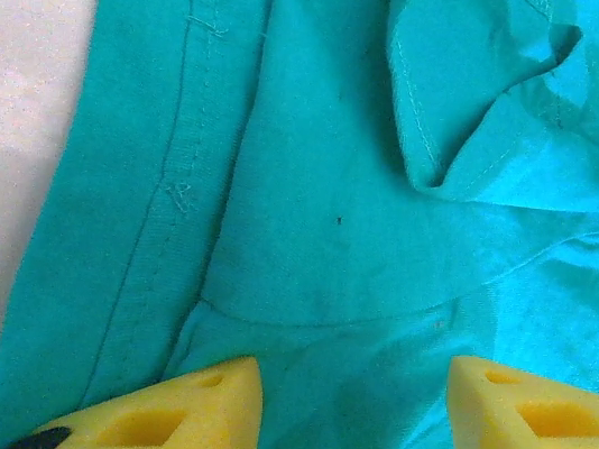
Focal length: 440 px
Input: How far forward along the gripper's axis does the t-shirt at pixel (324, 228) sit relative to the gripper's fingertips?
Output: 1.6 centimetres
Input: Tell me the horizontal and vertical moves to align the end effector with the t-shirt at pixel (324, 228).
Output: Left: 0.6 centimetres; up: 2.7 centimetres
